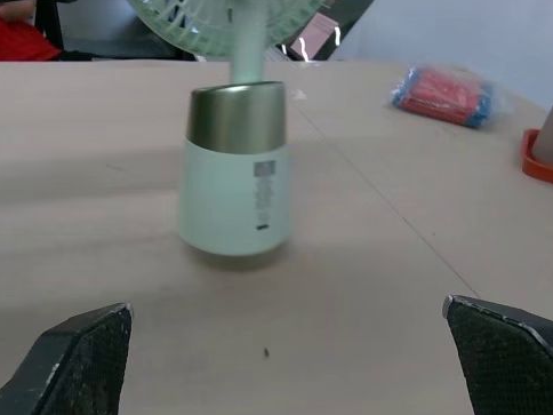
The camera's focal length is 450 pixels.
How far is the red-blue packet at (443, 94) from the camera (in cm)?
57.9
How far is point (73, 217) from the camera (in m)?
0.344
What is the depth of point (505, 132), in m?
0.568
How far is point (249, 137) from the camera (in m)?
0.267
